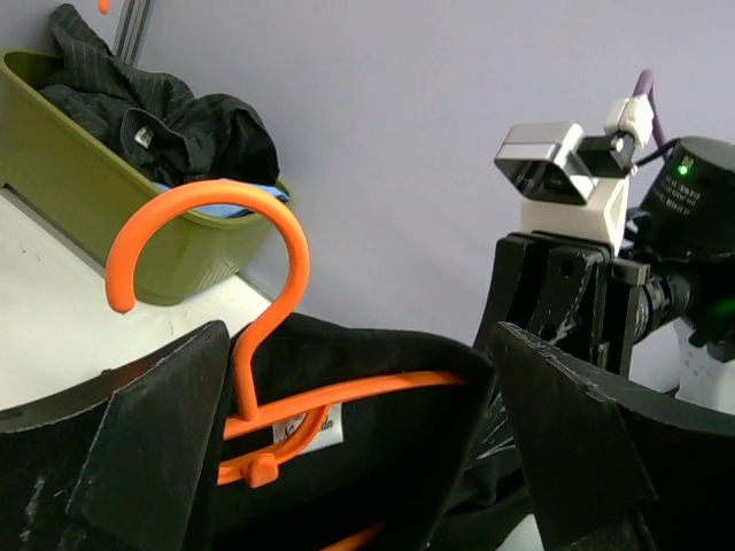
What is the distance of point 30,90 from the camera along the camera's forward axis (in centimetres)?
52.5

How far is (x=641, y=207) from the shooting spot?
0.270m

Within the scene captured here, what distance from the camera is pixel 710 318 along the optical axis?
0.940 feet

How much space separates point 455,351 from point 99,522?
0.456ft

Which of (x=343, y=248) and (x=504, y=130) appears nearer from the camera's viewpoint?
(x=504, y=130)

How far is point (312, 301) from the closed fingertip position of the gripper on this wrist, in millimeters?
684

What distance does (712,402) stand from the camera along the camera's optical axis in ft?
1.165

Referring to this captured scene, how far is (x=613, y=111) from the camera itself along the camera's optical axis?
0.693ft

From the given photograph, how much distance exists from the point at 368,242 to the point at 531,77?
13.30 inches

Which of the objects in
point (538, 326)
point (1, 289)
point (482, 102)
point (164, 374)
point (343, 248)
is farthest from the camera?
point (343, 248)

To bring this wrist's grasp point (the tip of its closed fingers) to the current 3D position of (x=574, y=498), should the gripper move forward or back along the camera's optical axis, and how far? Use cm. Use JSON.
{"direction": "back", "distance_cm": 5.4}

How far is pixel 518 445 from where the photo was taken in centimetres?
12.9

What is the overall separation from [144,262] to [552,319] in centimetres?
52.1

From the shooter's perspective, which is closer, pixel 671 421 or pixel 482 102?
pixel 671 421

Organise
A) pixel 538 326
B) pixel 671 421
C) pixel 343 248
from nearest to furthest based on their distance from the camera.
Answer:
pixel 671 421
pixel 538 326
pixel 343 248

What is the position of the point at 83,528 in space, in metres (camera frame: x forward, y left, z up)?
(0.074, 0.048, -0.042)

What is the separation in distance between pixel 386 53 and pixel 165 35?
385mm

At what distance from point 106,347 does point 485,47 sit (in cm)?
60.9

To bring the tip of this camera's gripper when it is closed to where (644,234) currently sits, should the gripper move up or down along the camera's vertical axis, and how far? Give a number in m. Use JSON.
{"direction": "up", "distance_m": 0.047}

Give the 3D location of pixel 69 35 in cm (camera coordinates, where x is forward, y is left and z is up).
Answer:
(61.3, 41.5, 33.9)

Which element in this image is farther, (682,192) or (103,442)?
(682,192)

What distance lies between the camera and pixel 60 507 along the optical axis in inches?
2.68

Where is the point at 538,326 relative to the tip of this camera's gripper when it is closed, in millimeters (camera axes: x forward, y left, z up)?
(74, -86, -4)

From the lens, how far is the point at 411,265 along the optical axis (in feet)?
2.411

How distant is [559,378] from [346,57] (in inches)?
25.74

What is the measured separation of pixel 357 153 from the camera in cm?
69.6

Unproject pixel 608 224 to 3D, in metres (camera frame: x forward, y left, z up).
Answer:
(0.219, -0.118, 0.027)
